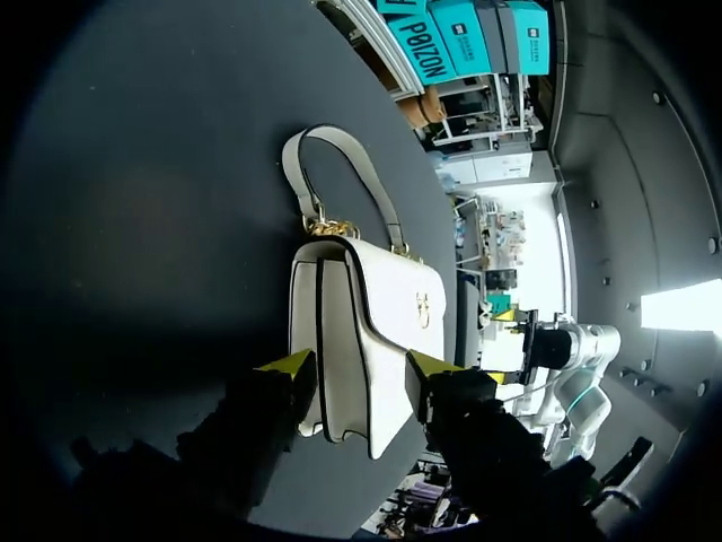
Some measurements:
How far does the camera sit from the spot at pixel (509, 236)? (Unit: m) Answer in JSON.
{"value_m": 4.654}

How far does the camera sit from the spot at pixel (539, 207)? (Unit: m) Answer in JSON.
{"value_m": 4.337}

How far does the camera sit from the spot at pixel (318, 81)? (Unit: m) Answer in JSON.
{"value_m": 0.170}

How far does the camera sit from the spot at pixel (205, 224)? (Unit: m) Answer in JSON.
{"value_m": 0.096}

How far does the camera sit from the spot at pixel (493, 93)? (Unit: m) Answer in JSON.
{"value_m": 2.262}

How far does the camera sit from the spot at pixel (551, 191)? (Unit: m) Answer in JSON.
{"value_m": 4.048}

